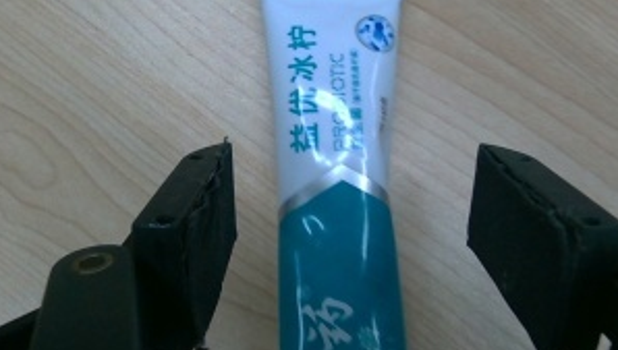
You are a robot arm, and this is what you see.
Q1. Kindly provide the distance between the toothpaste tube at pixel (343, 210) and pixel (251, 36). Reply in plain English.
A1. The direct distance between the toothpaste tube at pixel (343, 210) and pixel (251, 36) works out to 2.6 inches.

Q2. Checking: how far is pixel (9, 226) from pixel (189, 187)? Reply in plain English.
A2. As the crow flies, pixel (9, 226) to pixel (189, 187) is 3.7 inches.

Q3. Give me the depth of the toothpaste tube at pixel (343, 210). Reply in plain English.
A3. In this image, the depth of the toothpaste tube at pixel (343, 210) is roughly 4.7 inches.

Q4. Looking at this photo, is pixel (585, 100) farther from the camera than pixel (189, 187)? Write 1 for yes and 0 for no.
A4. 1

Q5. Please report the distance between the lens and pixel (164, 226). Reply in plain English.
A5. The depth of pixel (164, 226) is 2.7 inches.

